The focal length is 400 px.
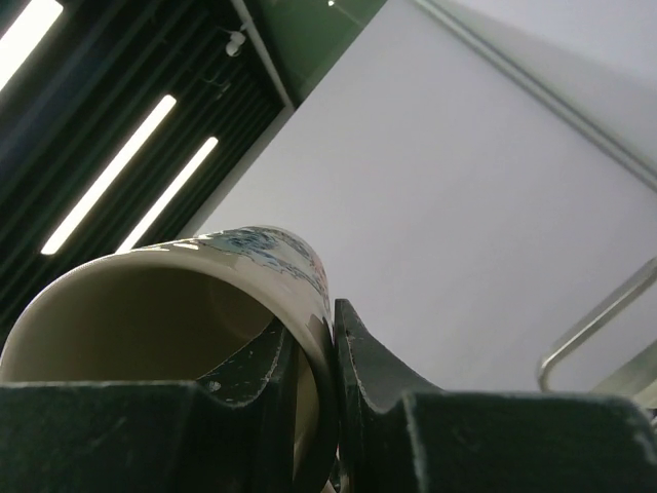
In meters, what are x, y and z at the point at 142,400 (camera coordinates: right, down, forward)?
(-0.015, 0.012, 0.033)

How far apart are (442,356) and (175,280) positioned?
759mm

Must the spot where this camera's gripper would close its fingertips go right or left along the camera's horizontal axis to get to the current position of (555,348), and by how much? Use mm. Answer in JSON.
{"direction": "right", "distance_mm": 229}

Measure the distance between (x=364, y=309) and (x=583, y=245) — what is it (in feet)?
1.49

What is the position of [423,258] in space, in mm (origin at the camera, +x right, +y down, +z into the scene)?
(195, 17, 827)

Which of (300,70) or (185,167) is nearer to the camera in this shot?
(300,70)

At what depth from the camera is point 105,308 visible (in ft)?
0.43

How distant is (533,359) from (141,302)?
33.26 inches

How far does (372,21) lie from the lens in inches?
32.52

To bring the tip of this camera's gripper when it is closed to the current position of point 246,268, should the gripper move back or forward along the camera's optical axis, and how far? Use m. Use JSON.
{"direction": "back", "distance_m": 0.041}

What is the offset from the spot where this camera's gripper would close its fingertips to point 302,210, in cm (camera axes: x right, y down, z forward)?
(-5.1, -10.4, 70.1)

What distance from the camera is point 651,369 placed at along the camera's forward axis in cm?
37.0

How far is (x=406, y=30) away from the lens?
81.8cm

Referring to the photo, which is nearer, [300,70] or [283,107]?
[300,70]

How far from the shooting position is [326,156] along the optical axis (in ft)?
2.76

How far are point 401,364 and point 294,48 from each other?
93.45 inches

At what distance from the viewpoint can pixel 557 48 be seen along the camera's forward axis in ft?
2.22

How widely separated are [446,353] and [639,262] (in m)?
0.42

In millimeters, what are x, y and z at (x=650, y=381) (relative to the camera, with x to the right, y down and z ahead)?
(301, 123, 371)

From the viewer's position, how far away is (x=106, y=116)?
204.0 cm

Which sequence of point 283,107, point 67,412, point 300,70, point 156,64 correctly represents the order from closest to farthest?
1. point 67,412
2. point 156,64
3. point 300,70
4. point 283,107

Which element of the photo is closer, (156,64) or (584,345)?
(584,345)

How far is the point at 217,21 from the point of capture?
2.09m

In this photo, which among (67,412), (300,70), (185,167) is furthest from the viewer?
(185,167)

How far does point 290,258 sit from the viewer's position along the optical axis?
5.90 inches

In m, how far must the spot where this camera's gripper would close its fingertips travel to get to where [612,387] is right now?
0.38

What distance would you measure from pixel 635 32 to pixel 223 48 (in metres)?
2.20
